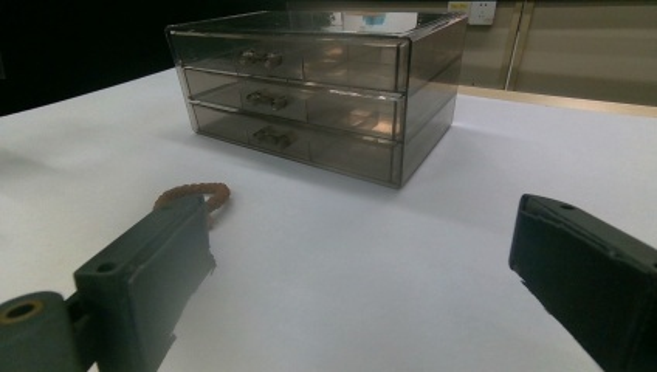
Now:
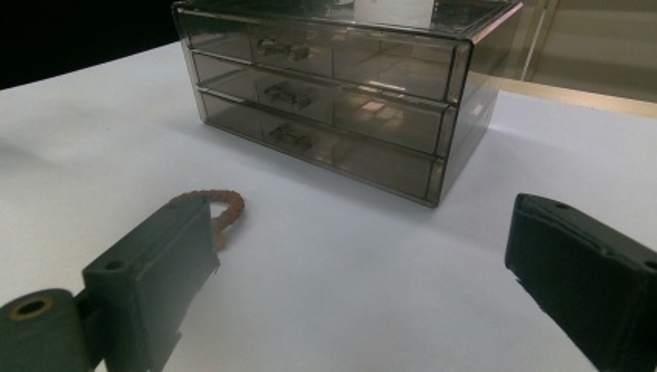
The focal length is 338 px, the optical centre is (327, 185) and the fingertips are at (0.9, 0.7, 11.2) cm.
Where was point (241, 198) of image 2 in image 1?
[227, 188]
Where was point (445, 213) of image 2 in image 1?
[409, 193]
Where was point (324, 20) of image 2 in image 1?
[294, 32]
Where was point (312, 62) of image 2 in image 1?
[287, 68]
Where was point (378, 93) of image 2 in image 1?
[346, 91]
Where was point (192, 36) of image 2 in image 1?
[184, 54]
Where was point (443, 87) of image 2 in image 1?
[394, 79]
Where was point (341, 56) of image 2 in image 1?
[311, 60]
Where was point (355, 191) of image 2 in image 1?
[330, 180]
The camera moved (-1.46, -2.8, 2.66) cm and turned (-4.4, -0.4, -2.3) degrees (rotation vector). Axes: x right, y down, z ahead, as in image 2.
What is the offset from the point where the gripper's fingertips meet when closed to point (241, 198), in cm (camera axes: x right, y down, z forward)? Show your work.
In image 1: (227, 188)
Lens distortion: small
Corrected for the turn = (227, 188) rotated by (4.4, 0.4, 2.3) degrees = (230, 158)
Shift in y = 158 − 198 = -40 px
Pixels from centre = 158 − 185 = -27 px
Depth = (focal length × move down − pixels from centre × move ahead) ÷ shift = (338 × (-2.8) − (-27) × 2.66) ÷ (-40) = (-946.4 − (-71.82)) ÷ (-40) = -874.58 ÷ (-40) = 21.9 cm
Right of the camera = (x − centre x) × depth ÷ focal length = (241 − 327) × 21.9 ÷ 338 = -5.6 cm
Down from the camera = (y − centre y) × depth ÷ focal length = (198 − 185) × 21.9 ÷ 338 = 0.8 cm
Offset = (right, down, depth) − fingertips = (-5.6, 0.8, 21.9) − (0.9, 0.7, 11.2) = (-6.5, 0.1, 10.7) cm
Between the fingers? no
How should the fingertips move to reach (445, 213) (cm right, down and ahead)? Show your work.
In image 1: (409, 193)
Lens distortion: small
Corrected for the turn = (409, 193) rotated by (4.4, 0.4, 2.3) degrees = (412, 170)
Shift in y = 170 − 213 = -43 px
Pixels from centre = 170 − 185 = -15 px
Depth = (focal length × move down − pixels from centre × move ahead) ÷ shift = (338 × (-2.8) − (-15) × 2.66) ÷ (-43) = (-946.4 − (-39.9)) ÷ (-43) = -906.5 ÷ (-43) = 21.1 cm
Right of the camera = (x − centre x) × depth ÷ focal length = (445 − 327) × 21.1 ÷ 338 = 7.4 cm
Down from the camera = (y − centre y) × depth ÷ focal length = (213 − 185) × 21.1 ÷ 338 = 1.7 cm
Offset = (right, down, depth) − fingertips = (7.4, 1.7, 21.1) − (0.9, 0.7, 11.2) = (6.5, 1.0, 9.9) cm
Between the fingers? no
